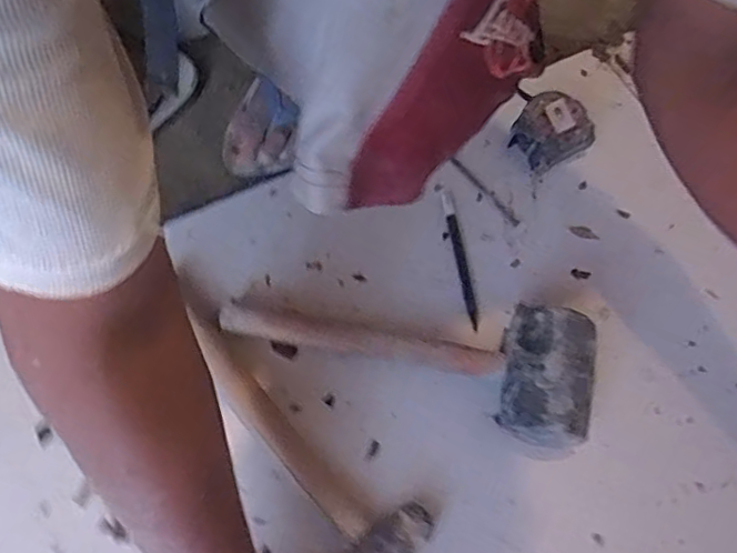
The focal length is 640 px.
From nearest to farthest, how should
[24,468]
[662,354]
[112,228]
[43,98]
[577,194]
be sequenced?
[43,98], [112,228], [24,468], [662,354], [577,194]

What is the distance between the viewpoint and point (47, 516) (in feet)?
1.570

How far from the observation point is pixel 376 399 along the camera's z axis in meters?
0.541

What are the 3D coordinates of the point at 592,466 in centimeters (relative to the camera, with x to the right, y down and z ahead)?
(18.6, 15.9, 54.2)

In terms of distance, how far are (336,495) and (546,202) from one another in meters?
0.345

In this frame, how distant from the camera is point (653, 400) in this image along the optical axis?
22.38 inches

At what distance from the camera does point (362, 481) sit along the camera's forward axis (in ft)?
1.652

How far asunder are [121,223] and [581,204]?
51.1 cm

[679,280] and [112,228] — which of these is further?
[679,280]

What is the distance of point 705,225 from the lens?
24.90 inches

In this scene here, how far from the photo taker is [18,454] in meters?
0.493

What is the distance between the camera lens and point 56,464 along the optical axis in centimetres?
49.1

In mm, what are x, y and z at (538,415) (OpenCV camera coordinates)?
(127, 104, 485)

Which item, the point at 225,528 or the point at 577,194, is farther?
the point at 577,194

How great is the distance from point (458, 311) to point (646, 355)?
0.561ft

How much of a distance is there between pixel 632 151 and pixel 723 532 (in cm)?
36.6

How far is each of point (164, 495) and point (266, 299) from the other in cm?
26.2

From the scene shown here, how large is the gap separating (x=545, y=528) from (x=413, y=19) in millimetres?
429

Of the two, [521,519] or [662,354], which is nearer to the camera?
[521,519]

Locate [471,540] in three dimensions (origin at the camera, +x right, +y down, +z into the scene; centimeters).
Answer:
(8.1, 21.0, 51.3)

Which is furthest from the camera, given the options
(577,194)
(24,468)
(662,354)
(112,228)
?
(577,194)

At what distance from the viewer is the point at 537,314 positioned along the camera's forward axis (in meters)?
0.518

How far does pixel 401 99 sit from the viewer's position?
25.7cm
